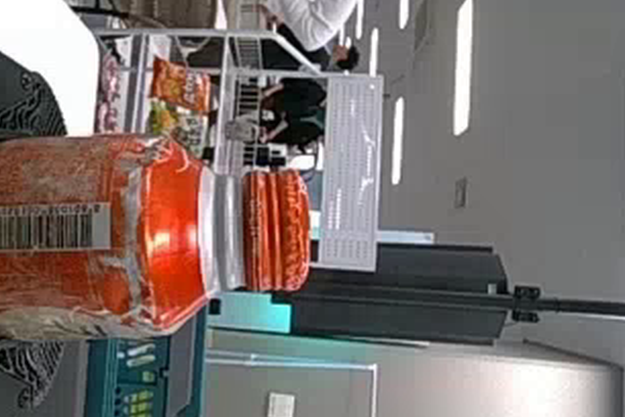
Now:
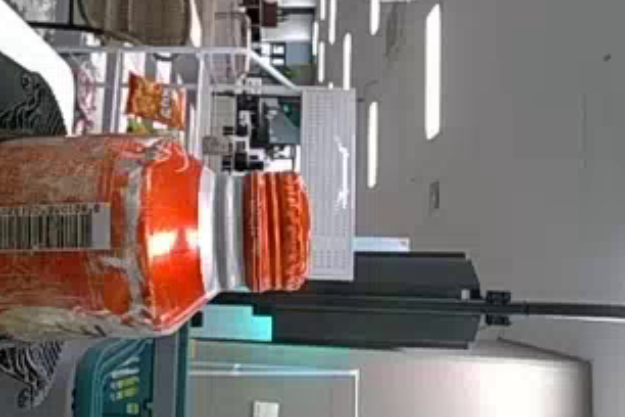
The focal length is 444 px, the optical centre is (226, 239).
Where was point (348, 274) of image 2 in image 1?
[370, 265]
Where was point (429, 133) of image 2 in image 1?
[457, 129]
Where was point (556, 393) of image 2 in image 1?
[585, 398]
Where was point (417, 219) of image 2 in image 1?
[442, 215]
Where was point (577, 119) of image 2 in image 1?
[617, 113]
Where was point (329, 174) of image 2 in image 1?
[354, 164]
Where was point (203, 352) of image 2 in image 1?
[219, 341]
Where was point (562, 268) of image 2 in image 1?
[595, 269]
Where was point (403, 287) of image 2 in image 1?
[427, 279]
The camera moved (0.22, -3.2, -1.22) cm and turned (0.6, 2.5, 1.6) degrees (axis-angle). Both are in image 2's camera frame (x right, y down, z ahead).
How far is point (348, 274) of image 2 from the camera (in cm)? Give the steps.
Match in image 1: (370, 265)
Lens distortion: small
With the camera's turn undone = (370, 265) rotated by (-0.6, -2.5, -1.6) degrees = (350, 266)
Parallax in y = 266 - 274 = -8 px, too small to triangulate
Depth ≈ 153.8 cm
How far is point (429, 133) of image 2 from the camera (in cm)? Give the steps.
Match in image 1: (457, 129)
Lens distortion: small
With the camera's turn undone = (457, 129) rotated by (-0.6, -2.5, -1.6) degrees = (429, 130)
Parallax in y = 130 - 133 = -3 px, too small to triangulate
Depth ≈ 434.2 cm
